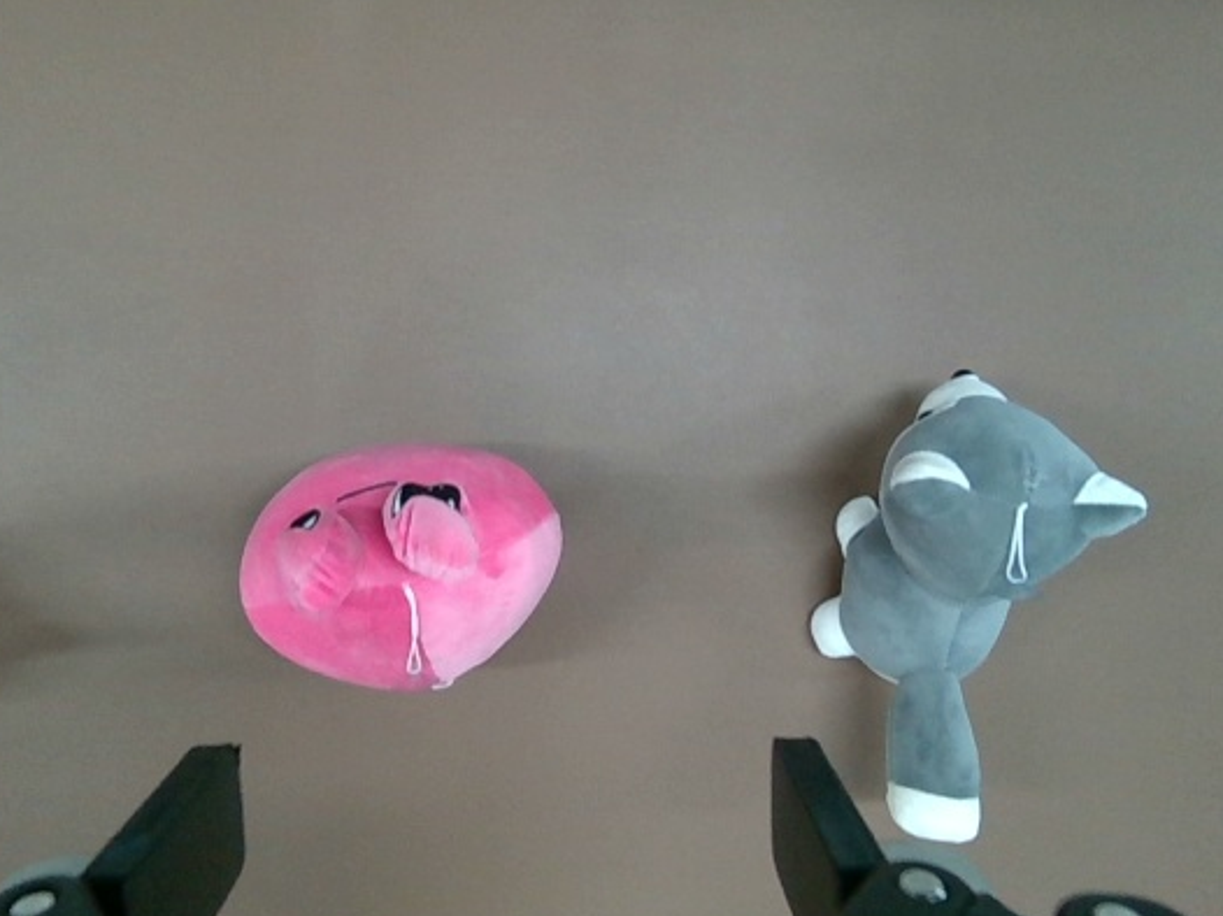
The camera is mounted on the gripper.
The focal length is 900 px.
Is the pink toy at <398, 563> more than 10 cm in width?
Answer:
yes
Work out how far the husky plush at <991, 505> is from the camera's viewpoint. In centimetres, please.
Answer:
47.9
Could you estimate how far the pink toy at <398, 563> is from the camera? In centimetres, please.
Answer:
45.7
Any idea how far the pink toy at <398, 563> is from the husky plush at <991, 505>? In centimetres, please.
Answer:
31.5
